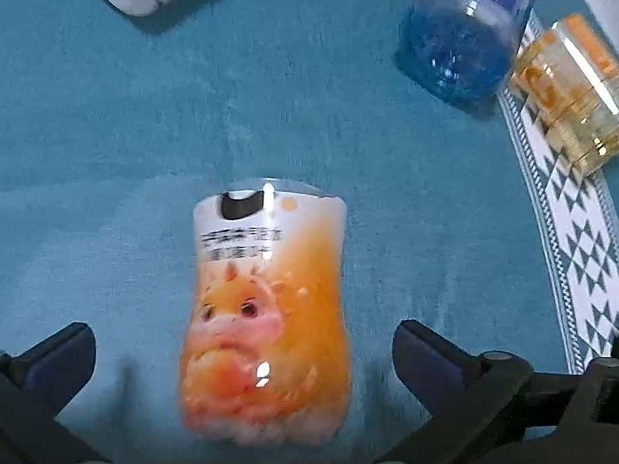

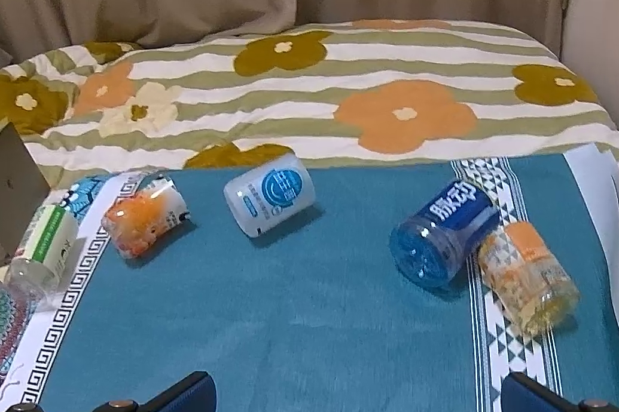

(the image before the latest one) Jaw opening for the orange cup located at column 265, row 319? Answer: 50 mm
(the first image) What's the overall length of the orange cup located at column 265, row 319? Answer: 85 mm
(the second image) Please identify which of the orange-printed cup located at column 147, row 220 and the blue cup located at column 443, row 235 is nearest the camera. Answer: the blue cup
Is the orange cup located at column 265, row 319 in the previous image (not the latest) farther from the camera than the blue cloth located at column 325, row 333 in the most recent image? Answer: no
